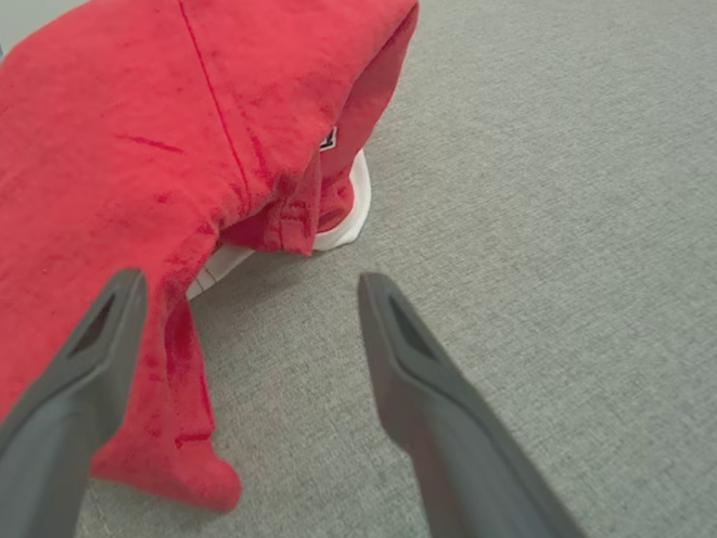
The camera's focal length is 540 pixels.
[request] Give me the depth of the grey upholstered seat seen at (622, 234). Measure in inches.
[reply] About 9.2 inches.
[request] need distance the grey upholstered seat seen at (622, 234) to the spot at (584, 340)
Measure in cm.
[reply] They're about 5.9 centimetres apart.
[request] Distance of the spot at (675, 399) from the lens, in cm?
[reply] Approximately 18.6 centimetres.
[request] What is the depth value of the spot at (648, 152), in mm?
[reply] The camera is 273 millimetres from the spot at (648, 152).
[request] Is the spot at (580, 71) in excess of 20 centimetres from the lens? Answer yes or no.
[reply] Yes
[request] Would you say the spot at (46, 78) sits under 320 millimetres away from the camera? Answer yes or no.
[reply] Yes
